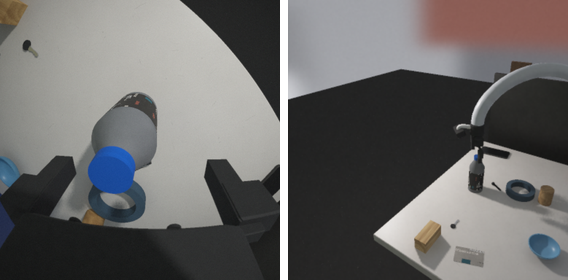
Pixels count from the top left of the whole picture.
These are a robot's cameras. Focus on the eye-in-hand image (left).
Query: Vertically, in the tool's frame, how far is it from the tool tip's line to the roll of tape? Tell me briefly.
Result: About 20.3 cm down.
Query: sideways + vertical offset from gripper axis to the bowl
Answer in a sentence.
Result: Move the gripper 35.8 cm to the left and 12.2 cm down.
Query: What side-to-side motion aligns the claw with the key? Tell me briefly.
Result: 19.7 cm to the left, approximately.
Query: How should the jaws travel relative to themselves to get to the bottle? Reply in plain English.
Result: 0.8 cm to the left, 1.5 cm up and 1.8 cm forward, gripper frame.
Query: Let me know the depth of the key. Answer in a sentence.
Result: I'd estimate 18.7 cm.
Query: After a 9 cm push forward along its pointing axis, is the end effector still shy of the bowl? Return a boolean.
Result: true
